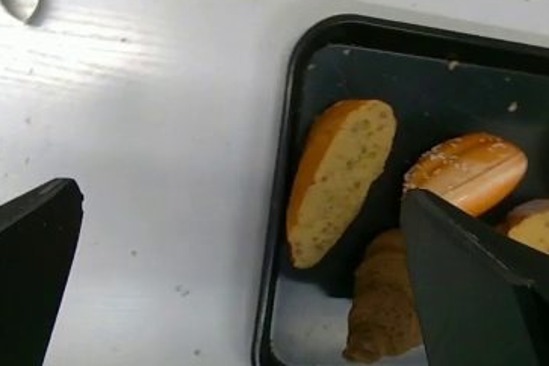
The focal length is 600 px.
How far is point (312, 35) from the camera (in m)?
0.339
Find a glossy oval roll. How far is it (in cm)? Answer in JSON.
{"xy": [469, 174], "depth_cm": 34.3}
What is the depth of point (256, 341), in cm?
34.9
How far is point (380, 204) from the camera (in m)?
0.380
